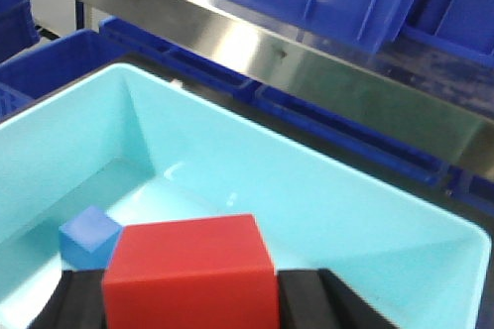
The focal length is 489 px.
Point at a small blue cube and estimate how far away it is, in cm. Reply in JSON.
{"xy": [90, 236], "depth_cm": 36.4}
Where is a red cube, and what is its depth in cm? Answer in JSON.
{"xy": [189, 265], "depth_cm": 9.7}
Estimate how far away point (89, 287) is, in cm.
10.3
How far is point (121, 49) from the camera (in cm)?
111.7
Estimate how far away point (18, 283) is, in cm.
36.1
